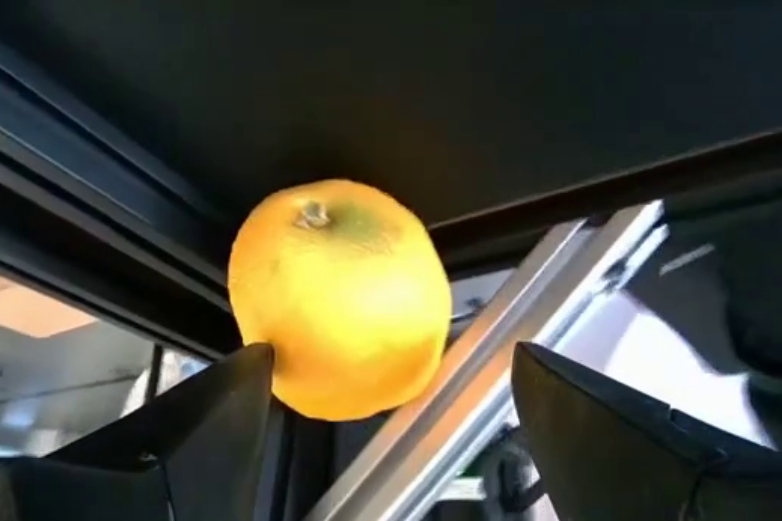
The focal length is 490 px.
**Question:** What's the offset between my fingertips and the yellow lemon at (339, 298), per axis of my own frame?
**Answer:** 8 mm to the left / 14 mm up / 3 mm forward.

